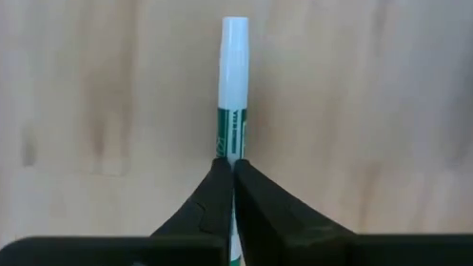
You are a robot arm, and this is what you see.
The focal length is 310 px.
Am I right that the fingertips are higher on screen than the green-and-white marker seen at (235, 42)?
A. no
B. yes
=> A.
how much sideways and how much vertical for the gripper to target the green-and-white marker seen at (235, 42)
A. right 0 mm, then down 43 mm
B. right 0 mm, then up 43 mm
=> B.
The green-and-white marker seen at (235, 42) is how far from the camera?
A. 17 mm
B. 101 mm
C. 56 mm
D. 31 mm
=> B.
